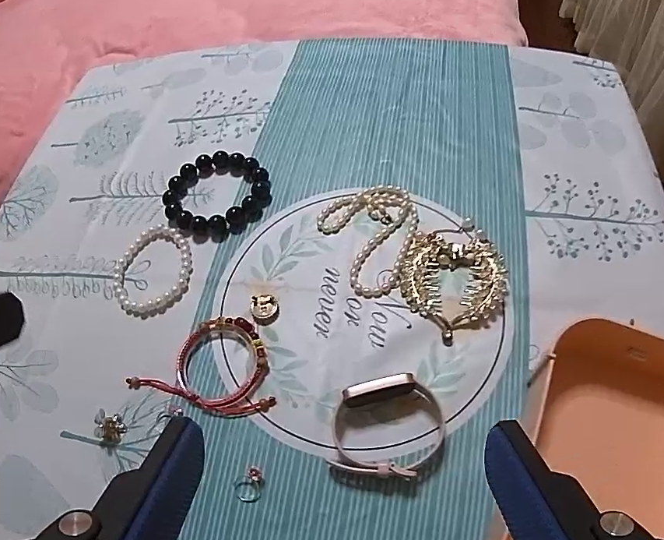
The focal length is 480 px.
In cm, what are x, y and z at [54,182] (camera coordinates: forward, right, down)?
(43.8, -29.1, -9.7)

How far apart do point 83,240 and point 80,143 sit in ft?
0.49

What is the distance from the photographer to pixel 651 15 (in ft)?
3.14

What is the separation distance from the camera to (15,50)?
95.6 centimetres

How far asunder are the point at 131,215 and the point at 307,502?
281 mm

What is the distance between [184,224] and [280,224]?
79 mm

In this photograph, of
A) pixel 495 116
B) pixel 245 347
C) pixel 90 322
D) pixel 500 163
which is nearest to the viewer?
pixel 245 347

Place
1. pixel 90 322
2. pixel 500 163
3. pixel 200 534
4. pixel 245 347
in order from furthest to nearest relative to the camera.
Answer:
pixel 500 163, pixel 90 322, pixel 245 347, pixel 200 534

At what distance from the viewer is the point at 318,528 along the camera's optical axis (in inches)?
9.78

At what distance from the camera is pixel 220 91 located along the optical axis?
470 millimetres

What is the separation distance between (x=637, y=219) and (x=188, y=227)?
1.207 ft

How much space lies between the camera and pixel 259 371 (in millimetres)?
300

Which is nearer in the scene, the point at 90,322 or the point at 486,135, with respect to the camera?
the point at 90,322

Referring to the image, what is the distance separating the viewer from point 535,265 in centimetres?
32.2

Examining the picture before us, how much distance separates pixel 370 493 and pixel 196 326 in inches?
6.49

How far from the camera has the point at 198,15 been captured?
2.724 feet

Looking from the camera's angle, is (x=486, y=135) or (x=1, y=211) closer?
(x=486, y=135)

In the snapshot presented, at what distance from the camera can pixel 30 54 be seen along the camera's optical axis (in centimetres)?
91.5

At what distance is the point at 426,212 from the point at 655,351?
0.635ft

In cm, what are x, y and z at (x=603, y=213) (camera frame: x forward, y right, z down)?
(33.9, 21.7, -4.9)

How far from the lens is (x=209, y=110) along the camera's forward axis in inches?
17.85

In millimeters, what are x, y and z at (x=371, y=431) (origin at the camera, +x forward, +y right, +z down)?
(276, 24, 97)
